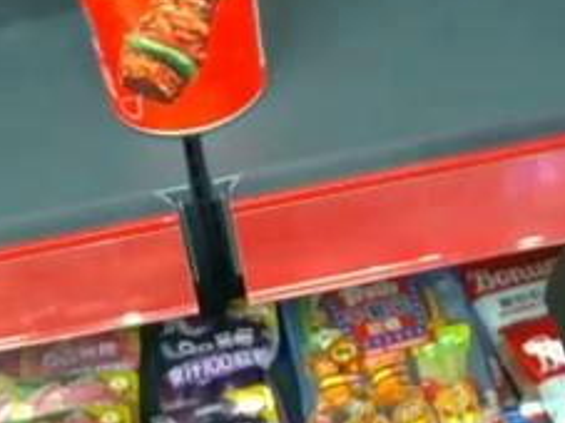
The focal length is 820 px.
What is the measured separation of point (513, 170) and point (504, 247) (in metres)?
0.03

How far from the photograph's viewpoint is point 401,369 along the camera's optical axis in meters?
0.68

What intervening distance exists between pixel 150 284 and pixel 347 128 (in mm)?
95

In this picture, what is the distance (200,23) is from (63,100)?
8.7cm

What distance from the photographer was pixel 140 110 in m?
0.32

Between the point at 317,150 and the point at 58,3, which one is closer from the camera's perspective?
the point at 317,150

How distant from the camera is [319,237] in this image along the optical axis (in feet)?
1.00

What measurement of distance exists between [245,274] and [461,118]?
0.10 metres

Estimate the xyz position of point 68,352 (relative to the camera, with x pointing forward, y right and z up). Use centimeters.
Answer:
(71.9, -19.6, -12.8)

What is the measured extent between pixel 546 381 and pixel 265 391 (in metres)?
0.23

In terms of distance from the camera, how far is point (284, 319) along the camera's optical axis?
72.8cm

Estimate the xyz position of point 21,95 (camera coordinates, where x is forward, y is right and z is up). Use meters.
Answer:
(0.355, -0.115, 0.051)

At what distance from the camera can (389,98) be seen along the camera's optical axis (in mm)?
329

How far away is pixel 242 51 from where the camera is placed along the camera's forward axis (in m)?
0.32

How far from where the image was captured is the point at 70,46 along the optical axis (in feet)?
1.23

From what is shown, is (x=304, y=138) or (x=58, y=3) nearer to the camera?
(x=304, y=138)

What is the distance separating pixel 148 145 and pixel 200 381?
41.8 centimetres

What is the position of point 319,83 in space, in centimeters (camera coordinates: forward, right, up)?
(34.0, 1.4, 5.0)

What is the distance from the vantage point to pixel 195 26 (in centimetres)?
29.6

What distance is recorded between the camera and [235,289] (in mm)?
315
